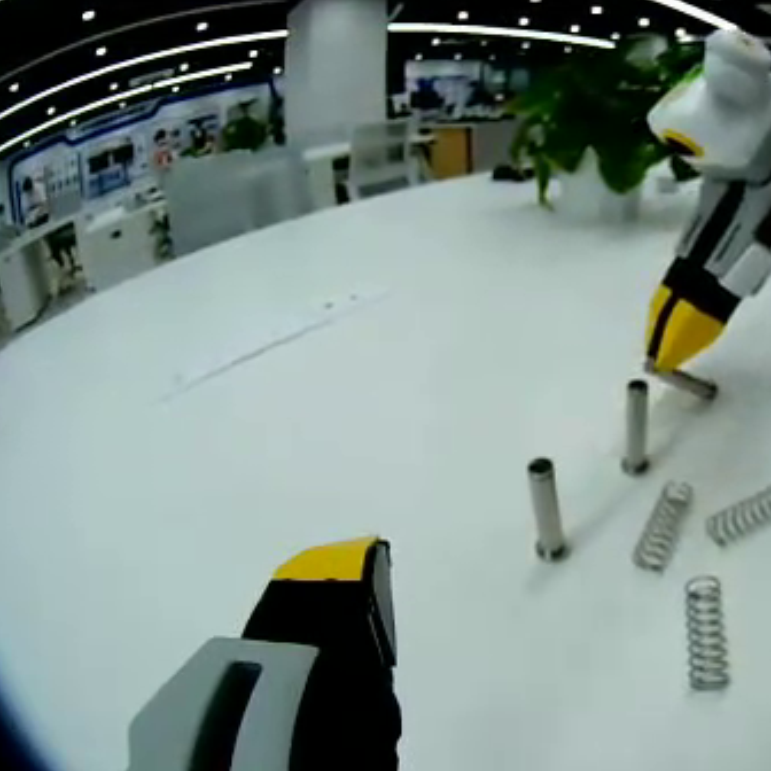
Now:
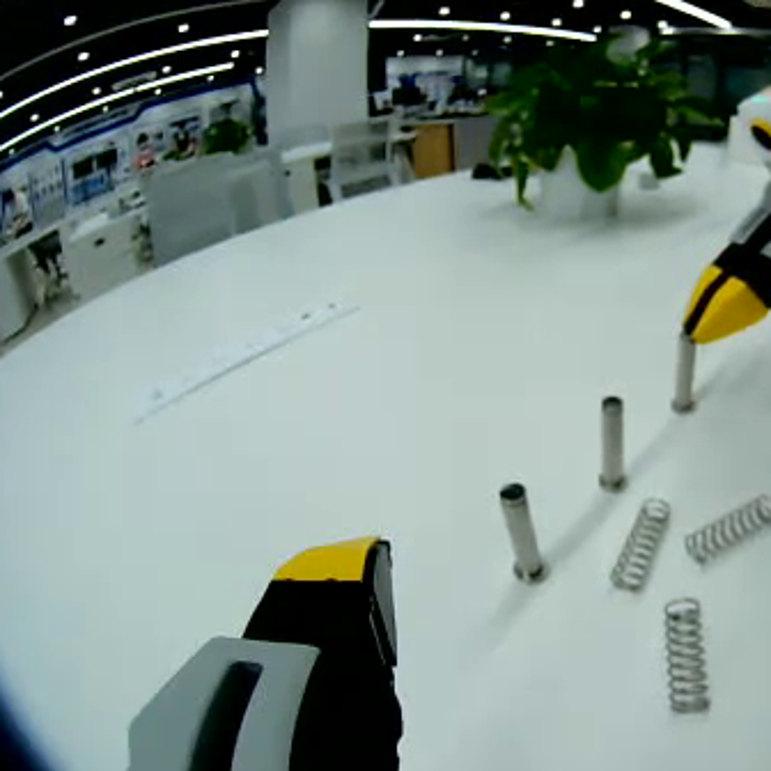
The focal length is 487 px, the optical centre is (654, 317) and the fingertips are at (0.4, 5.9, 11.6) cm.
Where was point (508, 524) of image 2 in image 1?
[533, 499]
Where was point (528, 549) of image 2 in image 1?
[552, 527]
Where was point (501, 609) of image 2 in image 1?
[523, 587]
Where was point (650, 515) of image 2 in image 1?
[672, 497]
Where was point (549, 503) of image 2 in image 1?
[572, 485]
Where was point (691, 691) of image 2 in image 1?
[711, 669]
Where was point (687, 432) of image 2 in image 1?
[707, 420]
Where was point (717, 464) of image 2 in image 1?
[736, 451]
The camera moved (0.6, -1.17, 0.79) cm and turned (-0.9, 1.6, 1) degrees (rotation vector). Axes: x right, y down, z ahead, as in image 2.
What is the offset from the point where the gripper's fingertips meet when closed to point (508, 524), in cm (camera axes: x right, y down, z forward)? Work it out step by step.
In image 1: (533, 499)
Lens distortion: too large to triangulate
Depth ≈ 18.6 cm
Right of the camera ≈ -6.2 cm
Down from the camera ≈ 8.7 cm
From the fingertips = (right, down, depth) − fingertips = (-6.2, 8.7, 18.6) − (0.4, 5.9, 11.6) = (-6.6, 2.8, 7.0) cm
Between the fingers? no
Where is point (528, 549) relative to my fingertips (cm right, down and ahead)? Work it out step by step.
In image 1: (552, 527)
Lens distortion: too large to triangulate
Depth ≈ 19.3 cm
Right of the camera ≈ -5.5 cm
Down from the camera ≈ 10.2 cm
From the fingertips = (right, down, depth) − fingertips = (-5.5, 10.2, 19.3) − (0.4, 5.9, 11.6) = (-5.9, 4.3, 7.7) cm
Between the fingers? no
